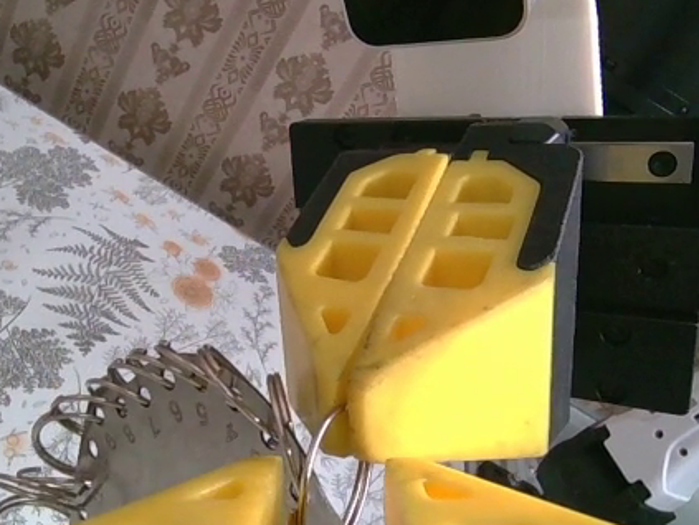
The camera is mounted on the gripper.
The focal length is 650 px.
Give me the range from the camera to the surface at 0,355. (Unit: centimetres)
42.9 cm, roughly.

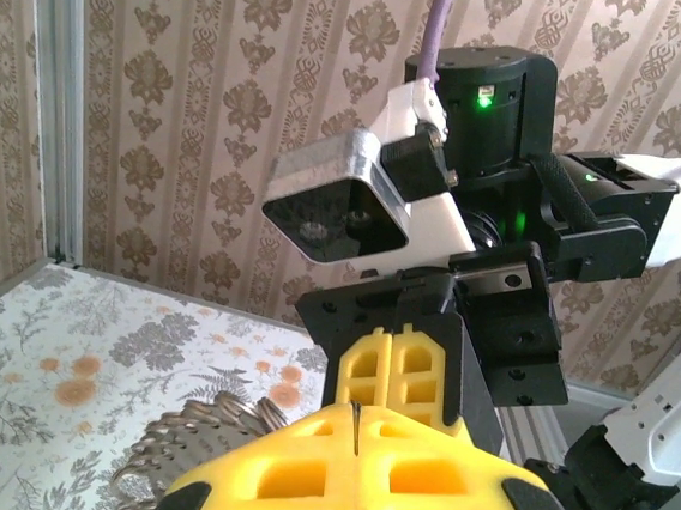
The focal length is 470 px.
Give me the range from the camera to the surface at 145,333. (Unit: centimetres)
62.9 cm, roughly.

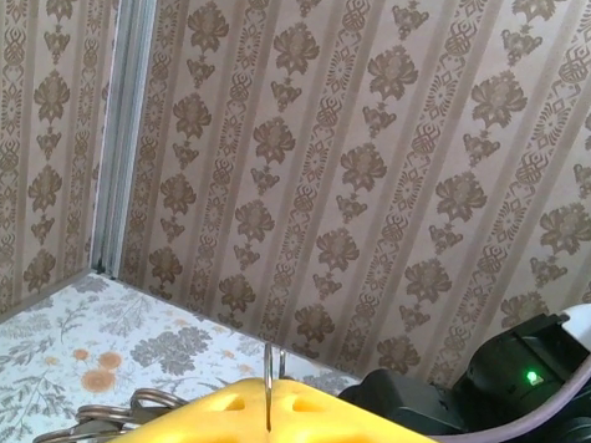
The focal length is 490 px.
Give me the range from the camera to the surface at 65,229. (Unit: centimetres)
75.8 cm, roughly.

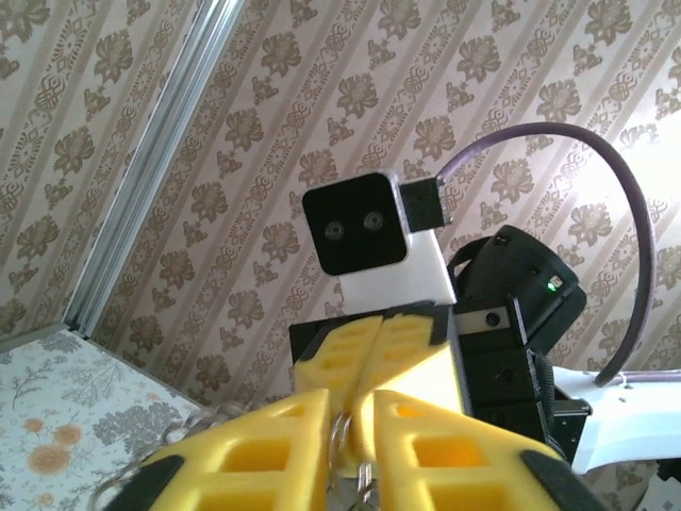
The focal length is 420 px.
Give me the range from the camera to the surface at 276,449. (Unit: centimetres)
7.2 cm, roughly.

